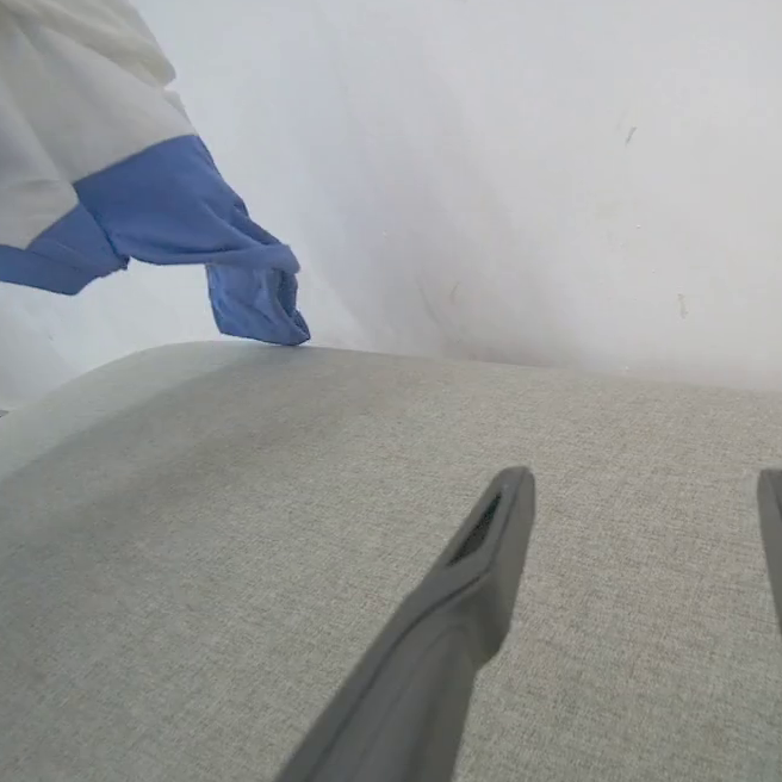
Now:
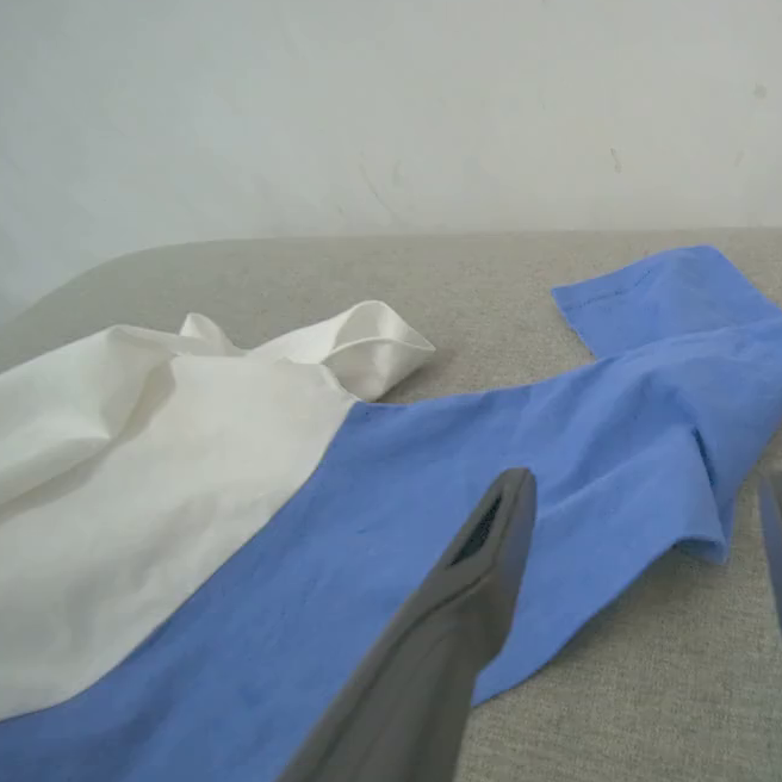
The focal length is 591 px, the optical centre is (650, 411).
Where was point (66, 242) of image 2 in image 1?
[126, 320]
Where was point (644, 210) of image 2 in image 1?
[707, 359]
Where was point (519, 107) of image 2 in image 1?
[587, 245]
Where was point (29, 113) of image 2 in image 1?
hidden
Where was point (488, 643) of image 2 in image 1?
on the gripper
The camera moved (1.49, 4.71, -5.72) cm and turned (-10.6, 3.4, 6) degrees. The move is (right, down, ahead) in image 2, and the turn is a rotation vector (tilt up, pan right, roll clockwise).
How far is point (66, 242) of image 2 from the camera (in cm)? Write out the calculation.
Same point in image 1: (126, 320)
Lens distortion: too large to triangulate
Estimated depth ~ 79.7 cm
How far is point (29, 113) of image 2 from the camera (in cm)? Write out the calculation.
Same point in image 1: hidden, so can't triangulate
Estimated depth ~ 63.2 cm
